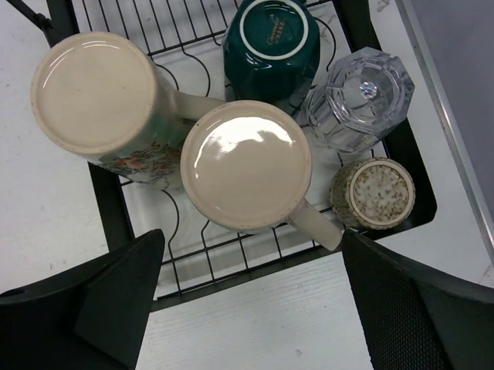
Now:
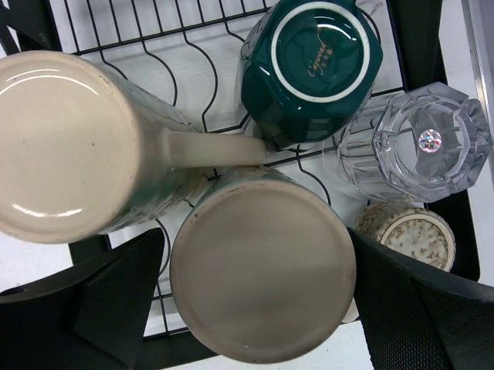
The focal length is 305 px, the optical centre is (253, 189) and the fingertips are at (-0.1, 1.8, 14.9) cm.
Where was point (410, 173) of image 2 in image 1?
[357, 115]
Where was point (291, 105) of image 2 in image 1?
[258, 66]
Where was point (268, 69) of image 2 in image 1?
[240, 43]
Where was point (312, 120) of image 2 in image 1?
[274, 75]
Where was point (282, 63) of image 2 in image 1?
[248, 37]
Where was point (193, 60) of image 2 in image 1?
[190, 70]
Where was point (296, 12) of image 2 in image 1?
[255, 4]
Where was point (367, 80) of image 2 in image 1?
[308, 42]
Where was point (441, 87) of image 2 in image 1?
[369, 50]
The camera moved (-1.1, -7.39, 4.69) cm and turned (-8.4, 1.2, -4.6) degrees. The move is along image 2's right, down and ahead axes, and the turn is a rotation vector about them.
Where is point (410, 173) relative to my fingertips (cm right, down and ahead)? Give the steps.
Same point in image 1: (357, 115)
Lens distortion: small
Corrected for the turn = (357, 115) rotated by (8.4, -1.2, 4.6) degrees = (362, 75)
Disparity in y = 75 - 173 = -98 px
Pixels from centre = 75 - 189 = -114 px
Depth = (focal length * move down - pixels from centre * move ahead) / disparity = (305 * (-7.39) - (-114) * 4.69) / (-98) = (-2253.95 - (-534.66)) / (-98) = -1719.29 / (-98) = 17.5 cm
Right of the camera = (x - centre x) * depth / focal length = (410 - 253) * 17.5 / 305 = 9.0 cm
Down from the camera = (y - centre y) * depth / focal length = (173 - 189) * 17.5 / 305 = -0.9 cm
From the fingertips = (right, down, depth) - fingertips = (9.0, -0.9, 17.5) - (-0.1, 1.8, 14.9) = (9.1, -2.7, 2.6) cm
Between the fingers? no
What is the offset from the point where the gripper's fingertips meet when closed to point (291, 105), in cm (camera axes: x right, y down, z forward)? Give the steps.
Same point in image 1: (258, 66)
Lens distortion: small
Corrected for the turn = (258, 66) rotated by (8.4, -1.2, 4.6) degrees = (264, 11)
Disparity in y = 11 - 105 = -94 px
Pixels from centre = 11 - 189 = -178 px
Depth = (focal length * move down - pixels from centre * move ahead) / disparity = (305 * (-7.39) - (-178) * 4.69) / (-94) = (-2253.95 - (-834.82)) / (-94) = -1419.13 / (-94) = 15.1 cm
Right of the camera = (x - centre x) * depth / focal length = (291 - 253) * 15.1 / 305 = 1.9 cm
Down from the camera = (y - centre y) * depth / focal length = (105 - 189) * 15.1 / 305 = -4.2 cm
From the fingertips = (right, down, depth) - fingertips = (1.9, -4.2, 15.1) - (-0.1, 1.8, 14.9) = (2.0, -6.0, 0.2) cm
Between the fingers? no
